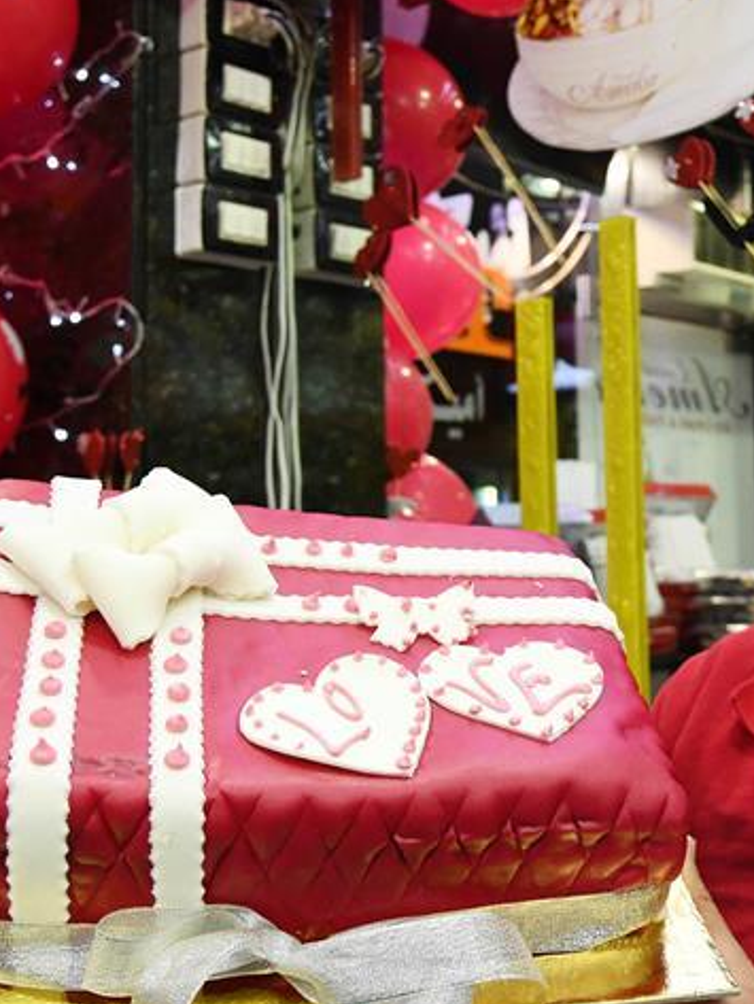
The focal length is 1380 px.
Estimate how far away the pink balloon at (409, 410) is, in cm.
374.0
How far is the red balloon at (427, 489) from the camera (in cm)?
365.8
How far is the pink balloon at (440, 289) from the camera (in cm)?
338.5
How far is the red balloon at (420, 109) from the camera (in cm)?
337.7
